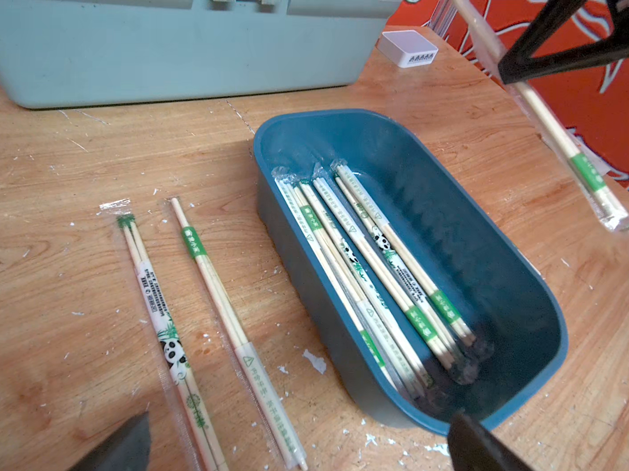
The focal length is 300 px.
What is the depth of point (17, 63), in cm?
22.9
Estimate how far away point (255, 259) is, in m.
0.245
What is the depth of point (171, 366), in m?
0.184
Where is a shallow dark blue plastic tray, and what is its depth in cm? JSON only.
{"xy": [475, 264], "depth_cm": 25.7}
